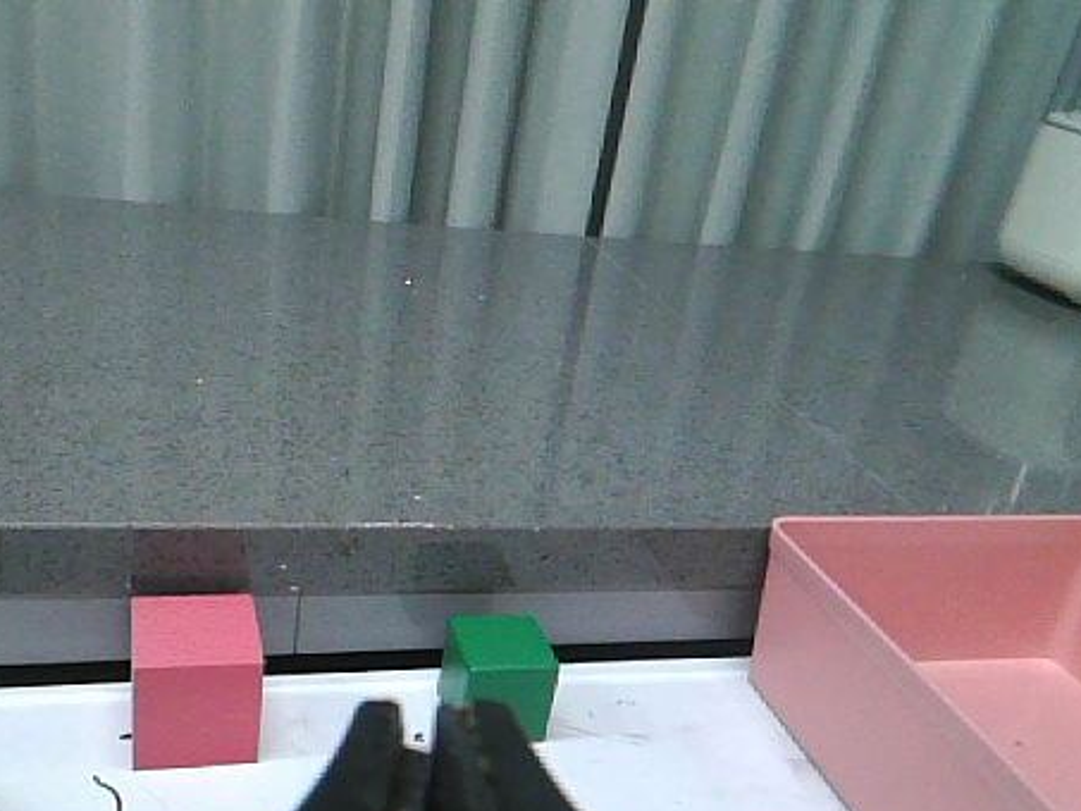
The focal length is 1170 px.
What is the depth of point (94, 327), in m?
0.804
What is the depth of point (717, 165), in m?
1.248
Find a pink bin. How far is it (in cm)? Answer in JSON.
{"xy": [986, 678], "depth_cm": 72.2}
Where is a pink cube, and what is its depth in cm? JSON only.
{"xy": [196, 645], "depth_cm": 55.2}
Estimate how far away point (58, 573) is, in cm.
58.0
